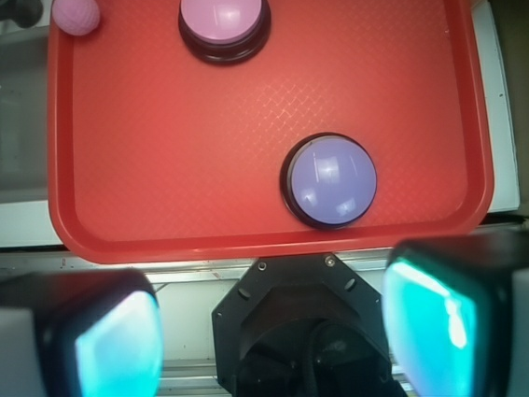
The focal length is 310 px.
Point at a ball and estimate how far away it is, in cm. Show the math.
Pixel: (76, 11)
Edge pixels: (51, 12), (99, 12)
Size in the image = 99 - 51 = 48 px
True size ~ 4.6 cm
Distance = focal length * true size / size in the image = 310 * 4.6 / 48 = 29.7 cm
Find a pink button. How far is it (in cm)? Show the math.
Pixel: (221, 0)
Edge pixels: (181, 6), (260, 6)
Size in the image = 260 - 181 = 79 px
True size ~ 7.5 cm
Distance = focal length * true size / size in the image = 310 * 7.5 / 79 = 29.4 cm
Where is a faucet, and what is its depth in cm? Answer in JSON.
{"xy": [16, 0], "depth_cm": 29.0}
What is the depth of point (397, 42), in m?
0.322
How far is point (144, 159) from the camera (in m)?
0.309
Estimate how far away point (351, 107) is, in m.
0.317
